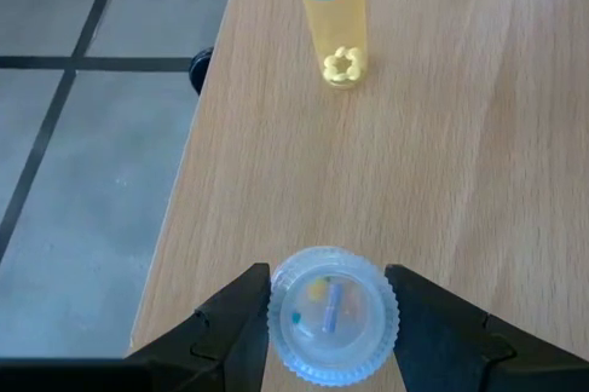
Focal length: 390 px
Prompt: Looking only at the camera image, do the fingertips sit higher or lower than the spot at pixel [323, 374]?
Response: higher

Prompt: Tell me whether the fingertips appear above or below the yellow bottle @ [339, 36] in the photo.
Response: below

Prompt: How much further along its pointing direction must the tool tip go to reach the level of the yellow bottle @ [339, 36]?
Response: around 2.8 in

